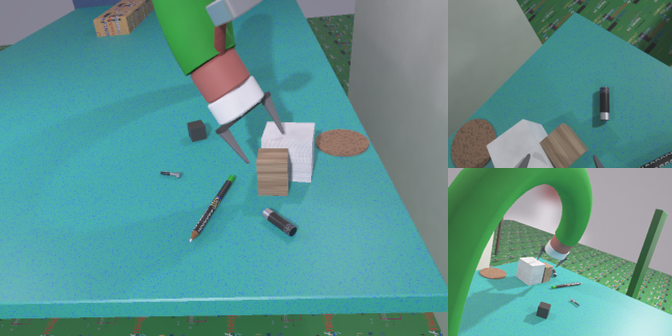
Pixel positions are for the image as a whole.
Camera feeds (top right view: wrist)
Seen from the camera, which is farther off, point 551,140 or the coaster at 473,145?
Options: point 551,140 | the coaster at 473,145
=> the coaster at 473,145
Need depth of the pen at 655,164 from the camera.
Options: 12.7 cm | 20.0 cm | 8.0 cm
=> 20.0 cm
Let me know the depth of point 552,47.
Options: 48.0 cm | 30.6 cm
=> 30.6 cm
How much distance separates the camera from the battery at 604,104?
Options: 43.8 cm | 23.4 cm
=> 23.4 cm
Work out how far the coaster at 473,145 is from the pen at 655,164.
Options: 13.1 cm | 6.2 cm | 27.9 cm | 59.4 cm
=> 27.9 cm
